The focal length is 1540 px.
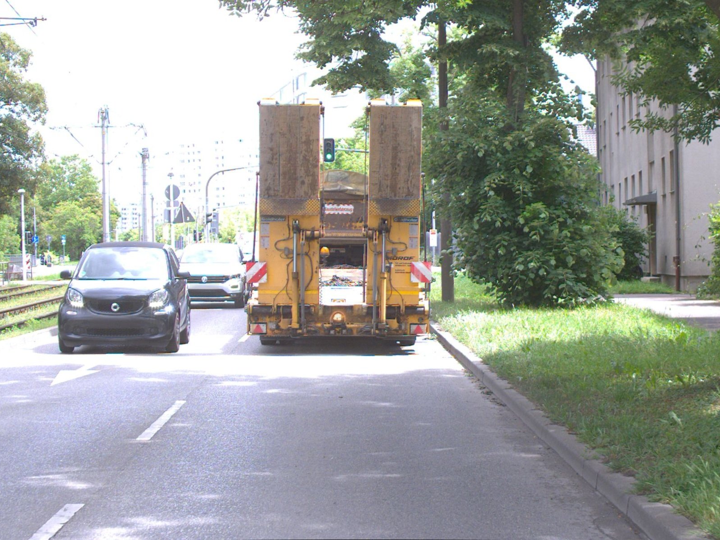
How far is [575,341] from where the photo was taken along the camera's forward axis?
19.6 meters

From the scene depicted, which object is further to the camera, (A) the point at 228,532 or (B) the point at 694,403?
(B) the point at 694,403

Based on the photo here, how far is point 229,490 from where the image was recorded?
31.8 feet

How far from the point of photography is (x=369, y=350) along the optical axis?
863 inches

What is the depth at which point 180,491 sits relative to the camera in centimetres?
968

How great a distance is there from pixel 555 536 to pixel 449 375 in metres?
10.1

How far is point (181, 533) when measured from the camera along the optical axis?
827 cm

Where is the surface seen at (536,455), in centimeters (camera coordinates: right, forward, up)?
(130, 1139, -136)

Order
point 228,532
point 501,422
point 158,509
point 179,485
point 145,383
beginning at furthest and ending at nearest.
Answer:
point 145,383, point 501,422, point 179,485, point 158,509, point 228,532

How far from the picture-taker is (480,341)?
21449 mm

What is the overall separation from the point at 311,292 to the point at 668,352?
5503 mm

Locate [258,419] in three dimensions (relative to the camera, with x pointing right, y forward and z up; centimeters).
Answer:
(-90, 1369, -132)

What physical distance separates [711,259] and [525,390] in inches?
920

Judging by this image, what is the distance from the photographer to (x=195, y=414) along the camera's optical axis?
14.0m

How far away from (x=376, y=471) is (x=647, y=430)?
1.98 meters

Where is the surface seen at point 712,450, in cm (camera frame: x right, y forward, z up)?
(226, 989, -115)

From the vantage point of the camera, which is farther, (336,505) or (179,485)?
(179,485)

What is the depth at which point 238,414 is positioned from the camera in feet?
46.0

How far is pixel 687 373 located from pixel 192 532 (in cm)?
831

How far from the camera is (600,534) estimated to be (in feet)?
27.1

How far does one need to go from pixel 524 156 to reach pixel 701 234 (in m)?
9.79

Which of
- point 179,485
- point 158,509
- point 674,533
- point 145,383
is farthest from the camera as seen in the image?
point 145,383

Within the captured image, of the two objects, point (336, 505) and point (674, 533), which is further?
point (336, 505)
